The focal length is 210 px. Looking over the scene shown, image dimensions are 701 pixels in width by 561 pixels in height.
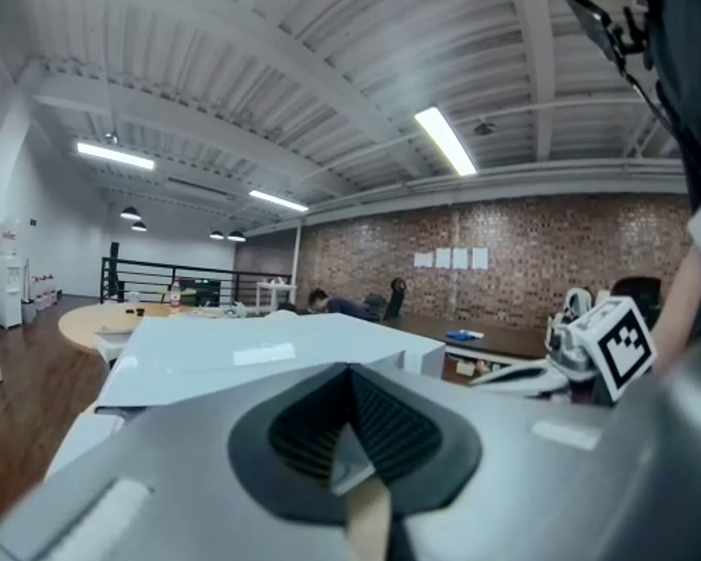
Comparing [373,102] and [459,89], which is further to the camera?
[373,102]

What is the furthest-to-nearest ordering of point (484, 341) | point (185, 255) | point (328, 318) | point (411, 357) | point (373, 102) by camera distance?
point (185, 255)
point (373, 102)
point (484, 341)
point (328, 318)
point (411, 357)

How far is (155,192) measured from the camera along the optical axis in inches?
136.75

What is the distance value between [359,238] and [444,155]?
6.958 ft

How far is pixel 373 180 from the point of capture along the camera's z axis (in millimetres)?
3644

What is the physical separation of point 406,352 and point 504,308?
3.001m

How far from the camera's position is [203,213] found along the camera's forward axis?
4514 mm

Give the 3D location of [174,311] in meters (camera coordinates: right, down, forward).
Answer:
(-1.144, 0.223, 1.134)

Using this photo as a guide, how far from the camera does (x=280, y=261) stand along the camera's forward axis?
17.189 feet

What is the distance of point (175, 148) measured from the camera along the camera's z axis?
239.8 centimetres

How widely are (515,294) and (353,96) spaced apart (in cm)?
301.8

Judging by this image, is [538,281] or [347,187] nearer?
[538,281]

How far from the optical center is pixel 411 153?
2.422m

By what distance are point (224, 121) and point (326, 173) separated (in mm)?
1781

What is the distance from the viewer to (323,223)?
472.9cm

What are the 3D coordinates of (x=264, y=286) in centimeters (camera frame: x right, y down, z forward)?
(-167.4, 12.5, 395.5)

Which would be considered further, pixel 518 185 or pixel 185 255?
pixel 185 255

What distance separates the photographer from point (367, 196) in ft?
11.726

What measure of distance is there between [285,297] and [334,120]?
12.968 feet

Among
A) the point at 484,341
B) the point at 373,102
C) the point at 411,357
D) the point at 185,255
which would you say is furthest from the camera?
the point at 185,255

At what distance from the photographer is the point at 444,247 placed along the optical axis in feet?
9.924

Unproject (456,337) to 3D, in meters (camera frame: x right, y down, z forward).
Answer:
(0.665, 0.365, 1.242)

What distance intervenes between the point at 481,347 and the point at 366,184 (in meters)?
3.630
